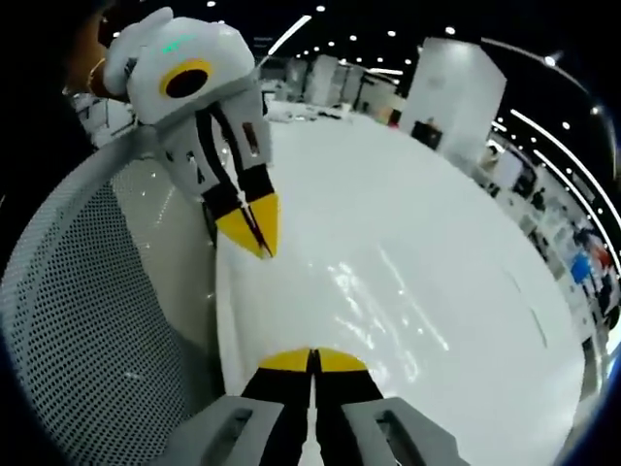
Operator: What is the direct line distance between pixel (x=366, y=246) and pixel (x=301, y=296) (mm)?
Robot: 104 mm.
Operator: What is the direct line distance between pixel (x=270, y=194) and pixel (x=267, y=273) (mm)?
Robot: 78 mm.
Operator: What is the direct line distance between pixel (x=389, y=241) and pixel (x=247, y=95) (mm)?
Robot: 230 mm.
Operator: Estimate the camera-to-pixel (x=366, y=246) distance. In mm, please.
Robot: 241 mm.
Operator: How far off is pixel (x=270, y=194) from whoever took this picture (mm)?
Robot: 152 mm.
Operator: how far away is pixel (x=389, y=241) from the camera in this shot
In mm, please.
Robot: 256 mm.
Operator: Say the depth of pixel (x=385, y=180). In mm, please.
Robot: 359 mm.
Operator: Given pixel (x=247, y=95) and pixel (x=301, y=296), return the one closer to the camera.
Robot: Pixel (x=247, y=95).
